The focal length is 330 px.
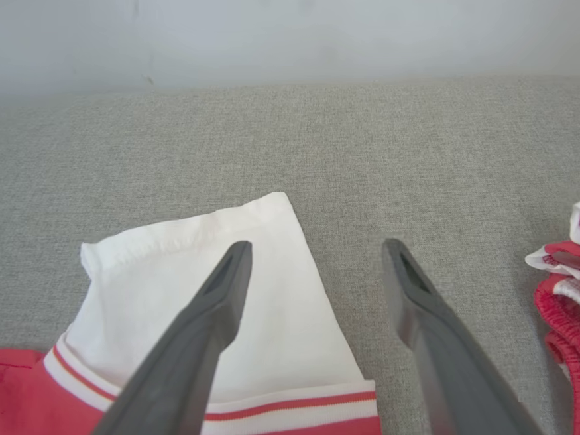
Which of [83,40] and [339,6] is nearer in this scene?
[339,6]

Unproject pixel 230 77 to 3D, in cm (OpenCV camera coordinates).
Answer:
(-7.2, -17.2, 42.9)

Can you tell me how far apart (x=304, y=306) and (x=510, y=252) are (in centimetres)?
12.5

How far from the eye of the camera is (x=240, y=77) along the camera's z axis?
0.43 meters

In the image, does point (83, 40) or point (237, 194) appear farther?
point (83, 40)

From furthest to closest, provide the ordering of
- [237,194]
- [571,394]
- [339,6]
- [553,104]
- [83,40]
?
[83,40]
[339,6]
[553,104]
[237,194]
[571,394]

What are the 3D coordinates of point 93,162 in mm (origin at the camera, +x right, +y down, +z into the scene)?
(-139, -39, 252)

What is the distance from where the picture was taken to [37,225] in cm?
22.4

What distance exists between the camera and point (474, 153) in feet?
0.72

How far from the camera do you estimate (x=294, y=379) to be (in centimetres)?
15.7

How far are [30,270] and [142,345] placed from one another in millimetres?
100

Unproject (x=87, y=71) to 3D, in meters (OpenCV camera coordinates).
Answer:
(-0.245, -0.177, 0.435)

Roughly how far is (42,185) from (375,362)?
0.25m

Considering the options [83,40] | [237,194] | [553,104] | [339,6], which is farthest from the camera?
[83,40]

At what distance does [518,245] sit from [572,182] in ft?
0.24

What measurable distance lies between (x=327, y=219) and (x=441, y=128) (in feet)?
0.39

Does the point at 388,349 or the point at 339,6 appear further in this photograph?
the point at 339,6

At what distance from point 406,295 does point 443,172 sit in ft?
0.52

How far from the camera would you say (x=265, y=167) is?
23.0cm

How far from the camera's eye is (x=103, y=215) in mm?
221

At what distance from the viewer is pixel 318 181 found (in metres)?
0.22

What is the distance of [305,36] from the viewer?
1.236 ft

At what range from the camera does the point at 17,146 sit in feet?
0.90
